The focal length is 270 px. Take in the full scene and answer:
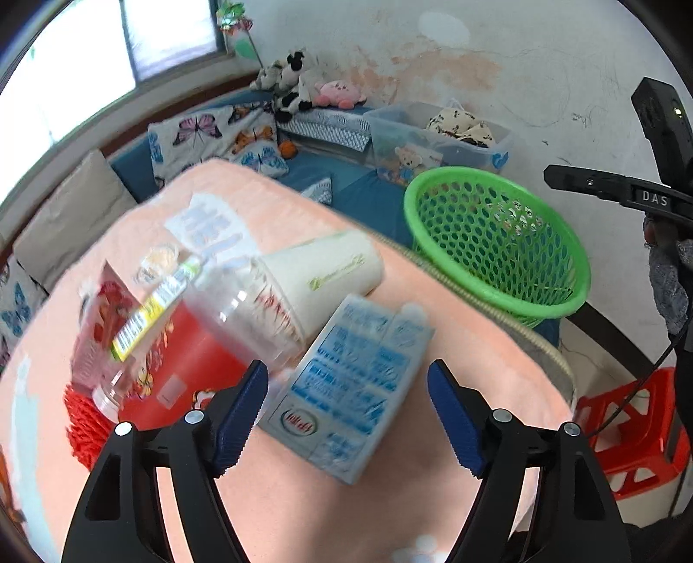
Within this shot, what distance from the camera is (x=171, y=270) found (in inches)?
9.33

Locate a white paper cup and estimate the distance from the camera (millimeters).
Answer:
(329, 269), 177 millimeters

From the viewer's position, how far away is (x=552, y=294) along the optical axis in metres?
0.30

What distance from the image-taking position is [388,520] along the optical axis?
122 mm

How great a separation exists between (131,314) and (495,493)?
0.30 meters

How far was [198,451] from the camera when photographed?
0.06m

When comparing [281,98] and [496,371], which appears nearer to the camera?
[496,371]

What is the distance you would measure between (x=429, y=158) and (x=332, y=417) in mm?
753

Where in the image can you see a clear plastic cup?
[243, 316]

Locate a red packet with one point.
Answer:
(106, 319)

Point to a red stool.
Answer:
(628, 433)

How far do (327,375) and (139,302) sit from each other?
0.750 ft

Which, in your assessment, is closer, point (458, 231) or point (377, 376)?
point (377, 376)

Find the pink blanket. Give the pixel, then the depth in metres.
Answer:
(455, 329), 0.201 metres

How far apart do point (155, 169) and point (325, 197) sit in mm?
748

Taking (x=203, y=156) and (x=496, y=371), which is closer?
(x=496, y=371)

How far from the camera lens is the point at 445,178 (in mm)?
342

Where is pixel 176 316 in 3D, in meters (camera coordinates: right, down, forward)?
(-0.102, 0.013, 0.137)

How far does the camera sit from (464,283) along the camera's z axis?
0.716ft

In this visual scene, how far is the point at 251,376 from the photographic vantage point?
0.09m

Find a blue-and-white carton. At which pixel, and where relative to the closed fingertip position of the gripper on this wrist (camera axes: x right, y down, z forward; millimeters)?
(351,381), offset (3, 14, 14)

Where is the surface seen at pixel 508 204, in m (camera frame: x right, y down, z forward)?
(0.263, -0.146, 0.358)

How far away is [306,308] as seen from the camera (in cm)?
16.6
